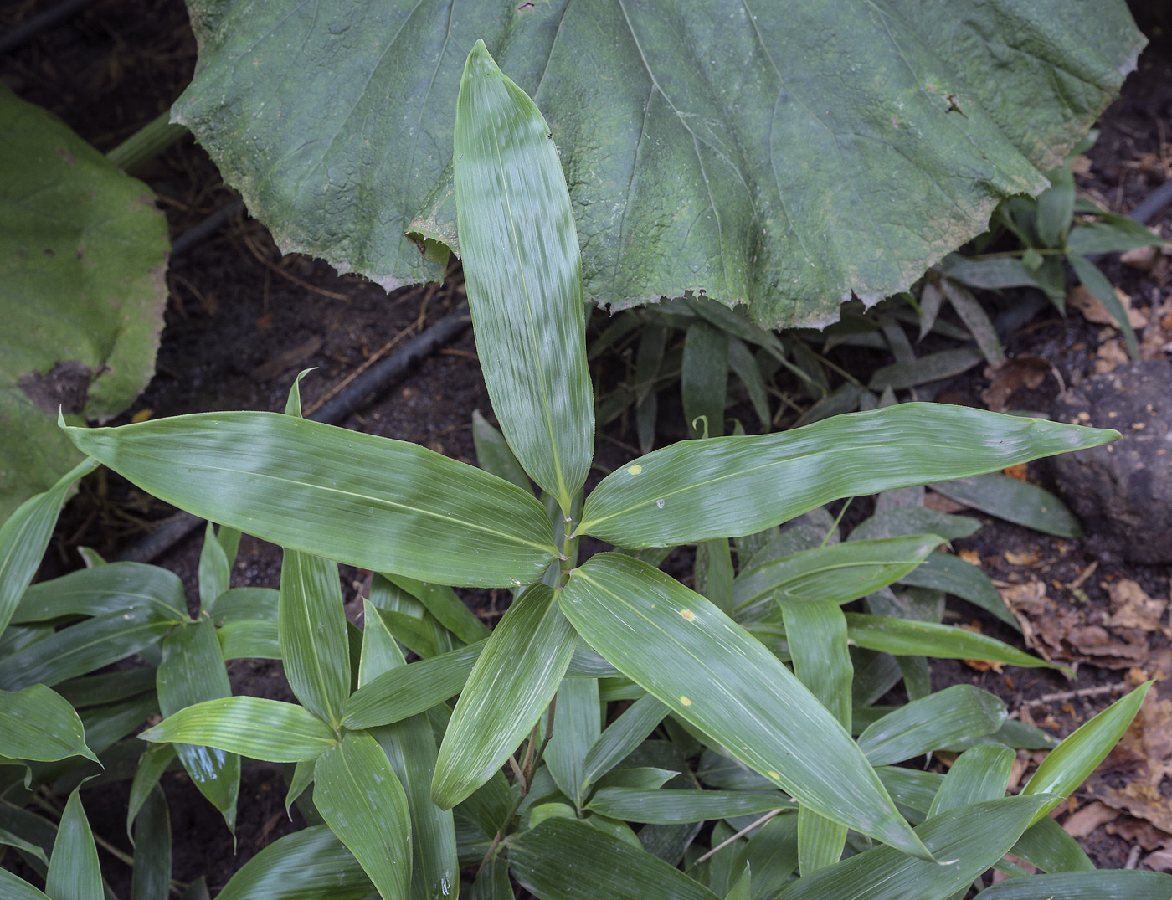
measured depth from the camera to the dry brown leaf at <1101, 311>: 68.3 centimetres
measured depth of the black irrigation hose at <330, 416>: 66.0 centimetres
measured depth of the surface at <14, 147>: 60.5 centimetres
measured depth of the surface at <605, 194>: 48.3 centimetres
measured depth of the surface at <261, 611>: 48.8 centimetres
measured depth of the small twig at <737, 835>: 44.8 centimetres
